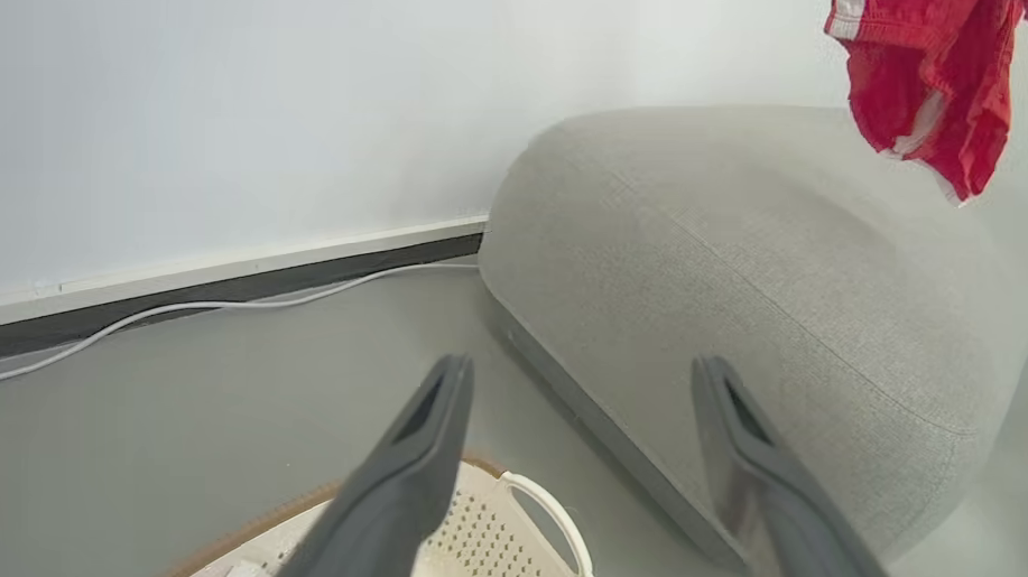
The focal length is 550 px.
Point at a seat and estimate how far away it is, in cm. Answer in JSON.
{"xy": [765, 292], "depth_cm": 44.4}
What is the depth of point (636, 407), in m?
0.523
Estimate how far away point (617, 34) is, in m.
0.696
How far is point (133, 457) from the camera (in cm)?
44.3
